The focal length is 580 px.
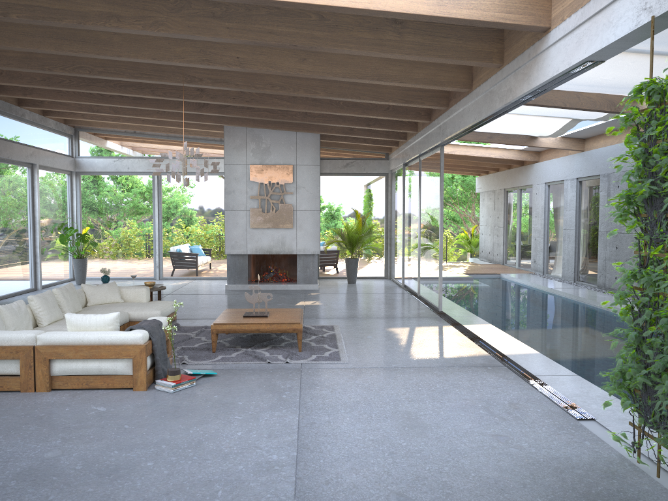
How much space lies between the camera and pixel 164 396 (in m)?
5.06

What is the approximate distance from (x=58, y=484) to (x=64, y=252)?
458 inches

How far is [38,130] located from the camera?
12.5 metres

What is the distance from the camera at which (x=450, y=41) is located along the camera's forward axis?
5.93 m

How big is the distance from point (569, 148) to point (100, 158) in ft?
36.8

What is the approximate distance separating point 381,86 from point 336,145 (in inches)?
225

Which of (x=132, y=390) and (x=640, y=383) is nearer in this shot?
(x=640, y=383)

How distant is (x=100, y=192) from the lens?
14322mm

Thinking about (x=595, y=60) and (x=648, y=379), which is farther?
(x=595, y=60)

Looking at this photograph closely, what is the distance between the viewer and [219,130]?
12.7 meters

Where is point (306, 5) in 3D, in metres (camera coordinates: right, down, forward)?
(-0.23, -2.01, 4.74)

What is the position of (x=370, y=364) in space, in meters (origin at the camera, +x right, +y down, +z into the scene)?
(0.39, 1.21, 6.17)

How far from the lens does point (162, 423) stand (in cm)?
440

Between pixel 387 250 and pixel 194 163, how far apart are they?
8454 mm

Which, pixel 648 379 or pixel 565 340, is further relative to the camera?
pixel 565 340

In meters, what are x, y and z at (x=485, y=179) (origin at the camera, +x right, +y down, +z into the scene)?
(5.40, -2.55, 20.69)

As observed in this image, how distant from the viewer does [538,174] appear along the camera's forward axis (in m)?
15.9

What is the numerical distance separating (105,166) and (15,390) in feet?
33.0

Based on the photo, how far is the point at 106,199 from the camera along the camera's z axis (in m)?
14.3

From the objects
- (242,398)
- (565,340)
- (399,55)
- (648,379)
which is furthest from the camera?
(565,340)

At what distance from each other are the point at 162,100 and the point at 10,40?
365 cm

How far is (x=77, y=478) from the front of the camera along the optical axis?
11.4ft

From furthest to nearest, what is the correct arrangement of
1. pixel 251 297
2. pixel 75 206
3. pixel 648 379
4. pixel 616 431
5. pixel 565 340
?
pixel 75 206 → pixel 565 340 → pixel 251 297 → pixel 616 431 → pixel 648 379
